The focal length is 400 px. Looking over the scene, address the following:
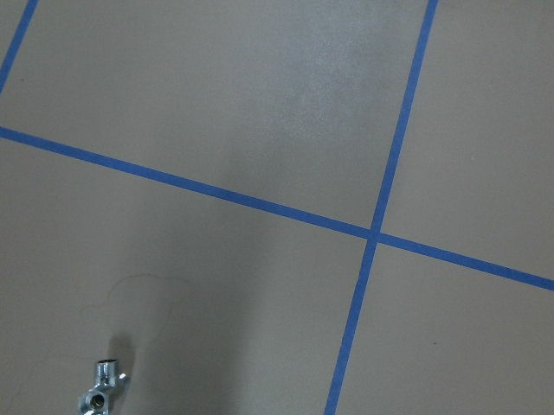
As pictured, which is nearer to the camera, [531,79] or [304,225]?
[304,225]

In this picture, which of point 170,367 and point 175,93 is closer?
point 170,367

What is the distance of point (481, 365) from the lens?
1.256ft

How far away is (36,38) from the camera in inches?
16.02

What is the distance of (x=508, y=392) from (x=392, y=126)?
282mm

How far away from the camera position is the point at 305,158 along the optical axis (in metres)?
0.402

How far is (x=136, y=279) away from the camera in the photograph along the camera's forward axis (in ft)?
1.252

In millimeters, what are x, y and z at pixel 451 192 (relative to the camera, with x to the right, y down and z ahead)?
(176, -14, 402)

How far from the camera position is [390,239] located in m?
0.395

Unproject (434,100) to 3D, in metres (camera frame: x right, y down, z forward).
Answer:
(0.163, -0.109, 0.414)

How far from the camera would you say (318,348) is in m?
0.380

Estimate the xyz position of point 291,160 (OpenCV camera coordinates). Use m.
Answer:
(0.014, -0.046, 0.401)

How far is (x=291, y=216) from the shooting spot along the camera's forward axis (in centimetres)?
39.4

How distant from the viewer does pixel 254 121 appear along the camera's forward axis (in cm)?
40.4

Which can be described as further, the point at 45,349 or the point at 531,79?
the point at 531,79

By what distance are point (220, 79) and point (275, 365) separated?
28.7 centimetres

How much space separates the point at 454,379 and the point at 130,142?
0.390 m

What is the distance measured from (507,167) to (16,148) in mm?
494

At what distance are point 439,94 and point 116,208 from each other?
0.347 m

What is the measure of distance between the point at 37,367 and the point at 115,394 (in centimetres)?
8.2

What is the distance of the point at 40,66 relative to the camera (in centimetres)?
40.3
